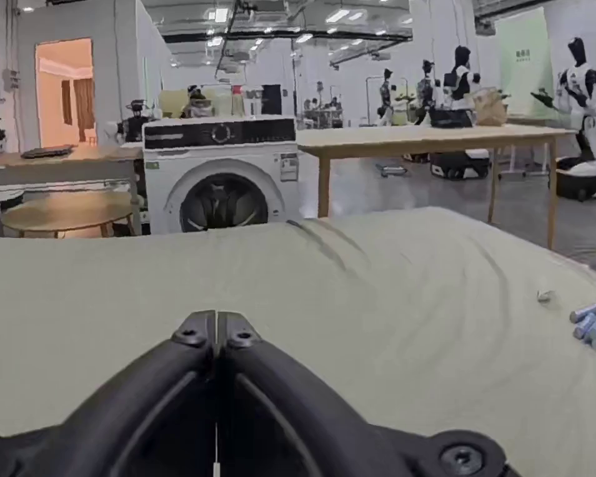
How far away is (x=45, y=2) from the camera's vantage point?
4295mm

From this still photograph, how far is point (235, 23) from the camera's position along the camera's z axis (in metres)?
7.341

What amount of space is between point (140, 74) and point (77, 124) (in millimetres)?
1858

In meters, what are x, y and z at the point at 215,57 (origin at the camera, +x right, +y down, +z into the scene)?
(-1.843, -4.229, 7.397)

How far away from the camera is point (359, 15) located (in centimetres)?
758.2

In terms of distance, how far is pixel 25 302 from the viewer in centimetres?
49.8

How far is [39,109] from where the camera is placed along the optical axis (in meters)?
4.796

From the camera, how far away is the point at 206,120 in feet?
3.999

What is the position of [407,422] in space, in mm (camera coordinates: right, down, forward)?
(122, 196, 346)

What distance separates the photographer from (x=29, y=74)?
4.494 meters

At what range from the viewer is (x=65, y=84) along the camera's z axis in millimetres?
5459

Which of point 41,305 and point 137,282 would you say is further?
point 137,282

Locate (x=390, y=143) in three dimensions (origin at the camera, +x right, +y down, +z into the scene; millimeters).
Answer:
(385, -364, 1387)

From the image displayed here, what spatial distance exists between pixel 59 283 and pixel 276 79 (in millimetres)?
7905

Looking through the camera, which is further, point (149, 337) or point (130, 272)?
point (130, 272)

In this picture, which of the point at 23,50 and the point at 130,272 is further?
the point at 23,50

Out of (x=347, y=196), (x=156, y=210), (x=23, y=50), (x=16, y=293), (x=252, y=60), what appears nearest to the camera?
(x=16, y=293)

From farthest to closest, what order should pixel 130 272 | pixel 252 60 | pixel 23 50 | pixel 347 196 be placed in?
pixel 252 60
pixel 23 50
pixel 347 196
pixel 130 272

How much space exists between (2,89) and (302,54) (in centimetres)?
645.9

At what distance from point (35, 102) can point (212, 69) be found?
13.719 ft

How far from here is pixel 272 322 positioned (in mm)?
526

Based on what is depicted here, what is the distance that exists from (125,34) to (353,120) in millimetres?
5250

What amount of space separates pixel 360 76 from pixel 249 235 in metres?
7.774
